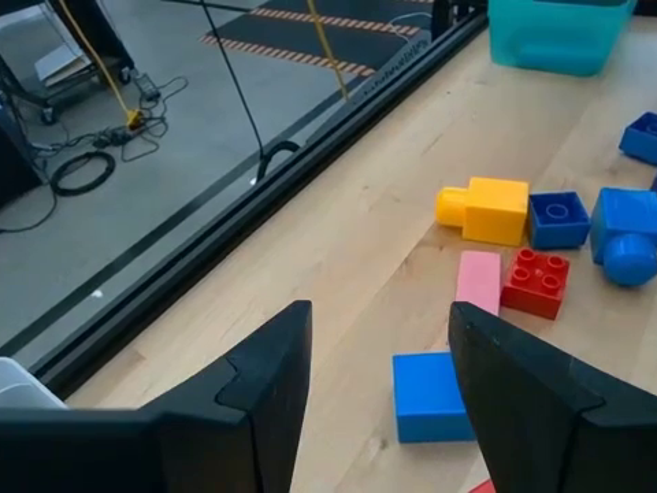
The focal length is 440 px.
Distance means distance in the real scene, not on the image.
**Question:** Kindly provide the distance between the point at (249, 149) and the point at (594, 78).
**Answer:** Somewhere around 1708mm.

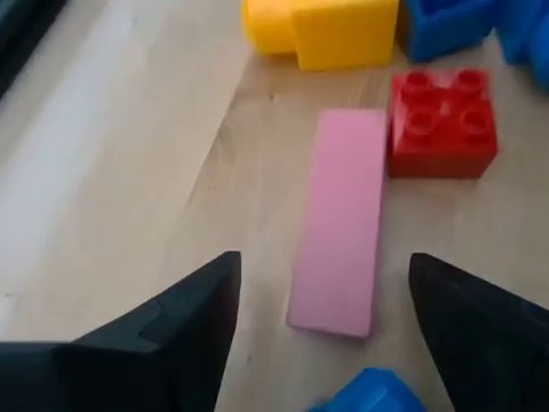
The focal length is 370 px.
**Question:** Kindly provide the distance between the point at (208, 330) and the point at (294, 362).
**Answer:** Somewhere around 49mm.

